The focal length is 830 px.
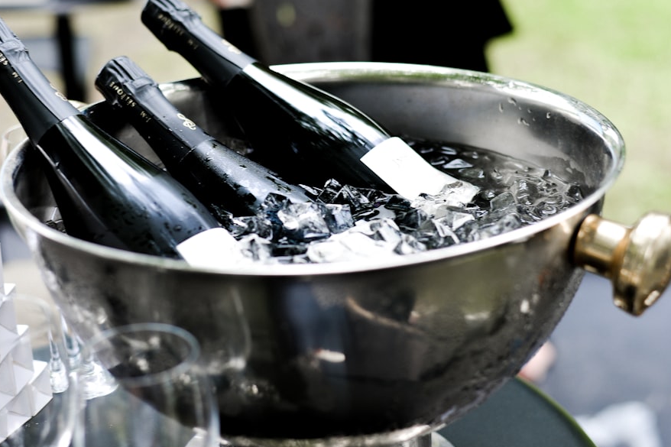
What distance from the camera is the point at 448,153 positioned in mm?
1033

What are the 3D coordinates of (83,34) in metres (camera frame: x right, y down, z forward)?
(-0.98, -0.73, 3.17)

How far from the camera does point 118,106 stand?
3.19ft

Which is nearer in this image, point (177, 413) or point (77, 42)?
point (177, 413)

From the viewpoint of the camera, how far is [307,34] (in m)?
2.51

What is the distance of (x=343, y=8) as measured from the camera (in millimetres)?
2470

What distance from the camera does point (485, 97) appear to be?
98cm

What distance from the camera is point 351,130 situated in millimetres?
1068

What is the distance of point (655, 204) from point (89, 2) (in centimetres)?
227

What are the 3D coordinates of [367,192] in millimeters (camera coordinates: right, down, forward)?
(37, -36, 962)

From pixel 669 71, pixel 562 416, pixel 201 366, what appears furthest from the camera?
pixel 669 71

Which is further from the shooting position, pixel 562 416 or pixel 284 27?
pixel 284 27

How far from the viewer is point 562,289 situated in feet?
2.33

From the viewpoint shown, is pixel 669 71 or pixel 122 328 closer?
pixel 122 328

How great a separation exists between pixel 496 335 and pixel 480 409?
1.19 feet

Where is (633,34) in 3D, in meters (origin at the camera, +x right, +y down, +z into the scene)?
(1.60, -1.02, 4.46)

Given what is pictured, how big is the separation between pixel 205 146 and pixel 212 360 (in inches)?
16.1

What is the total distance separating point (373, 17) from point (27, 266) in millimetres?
1282

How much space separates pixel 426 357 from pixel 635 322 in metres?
2.16

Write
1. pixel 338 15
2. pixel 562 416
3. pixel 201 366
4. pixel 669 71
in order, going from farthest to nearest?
pixel 669 71 → pixel 338 15 → pixel 562 416 → pixel 201 366

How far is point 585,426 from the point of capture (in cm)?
213

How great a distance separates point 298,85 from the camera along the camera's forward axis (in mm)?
1084

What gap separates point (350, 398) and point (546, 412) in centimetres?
42
